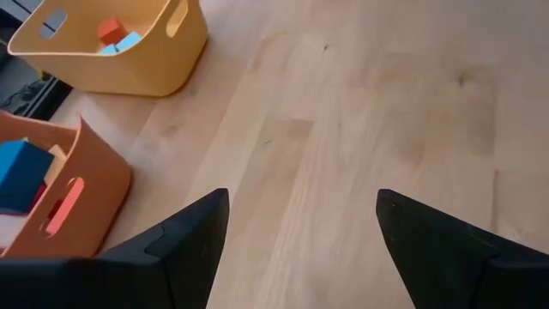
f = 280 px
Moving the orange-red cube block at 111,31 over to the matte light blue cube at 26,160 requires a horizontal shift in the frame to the left.
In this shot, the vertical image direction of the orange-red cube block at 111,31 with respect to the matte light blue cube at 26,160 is up.
